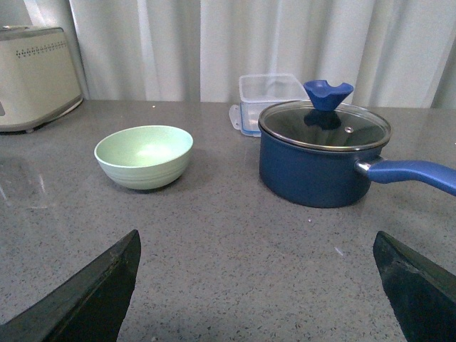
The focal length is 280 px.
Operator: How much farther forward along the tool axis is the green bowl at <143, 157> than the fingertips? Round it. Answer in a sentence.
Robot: In the pointing direction, the distance still to close between the jaws and the green bowl at <143, 157> is 32 cm.
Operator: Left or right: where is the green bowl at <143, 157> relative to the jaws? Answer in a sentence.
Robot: With the gripper as reference, the green bowl at <143, 157> sits to the left.
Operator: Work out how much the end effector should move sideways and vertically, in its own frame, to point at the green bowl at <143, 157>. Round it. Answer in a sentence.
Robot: In the gripper frame, pointing the fingers straight at the green bowl at <143, 157> calls for a shift of 14 cm left and 13 cm down.
